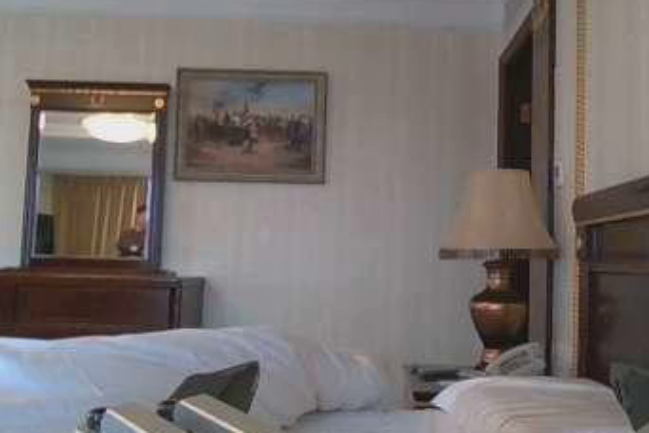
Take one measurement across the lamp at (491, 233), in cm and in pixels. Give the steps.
Actual span ≈ 56.7 cm
Edges: (471, 173), (525, 329)
Span in the image = √((525 - 471)² + (329 - 173)²) = 165 px
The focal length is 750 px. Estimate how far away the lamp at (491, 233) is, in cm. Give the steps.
Distance from the camera = focal length × actual span / span in the image = 750 × 56.7 / 165 = 257.7 cm
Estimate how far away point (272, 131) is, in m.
3.756
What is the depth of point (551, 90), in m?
2.714
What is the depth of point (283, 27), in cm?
380.1
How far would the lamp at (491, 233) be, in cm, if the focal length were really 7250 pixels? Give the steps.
Distance from the camera = focal length × actual span / span in the image = 7250 × 56.7 / 165 = 2491.4 cm
